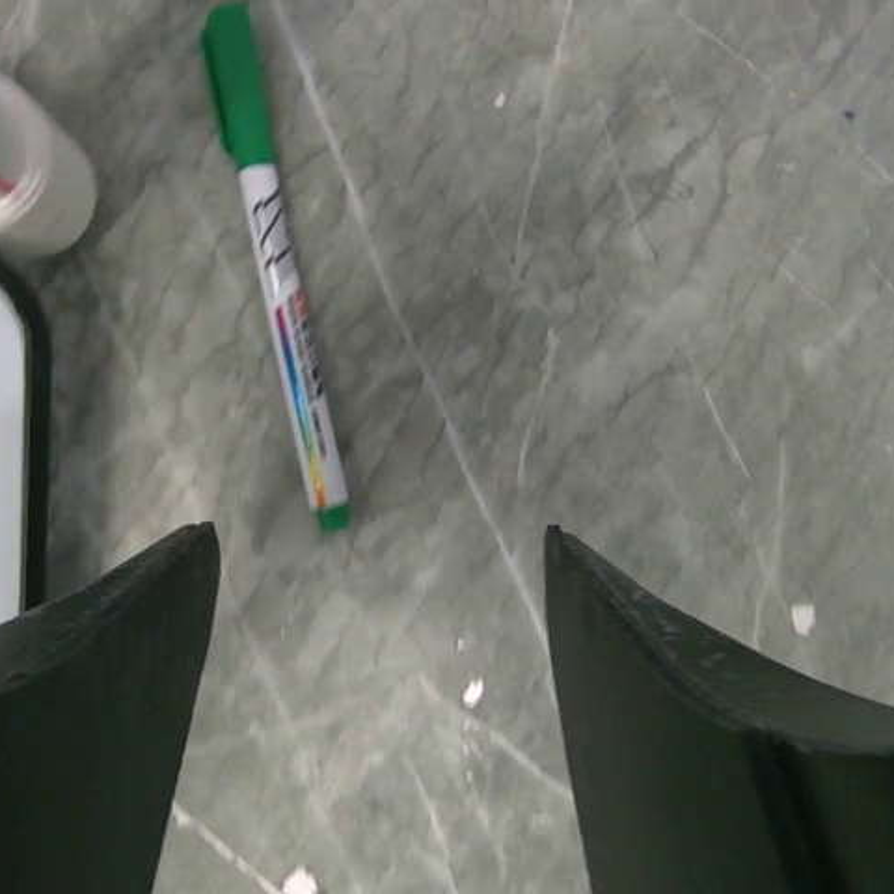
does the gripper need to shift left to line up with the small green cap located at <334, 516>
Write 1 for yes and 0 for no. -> 1
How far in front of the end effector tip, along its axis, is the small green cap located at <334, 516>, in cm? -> 4.5 centimeters
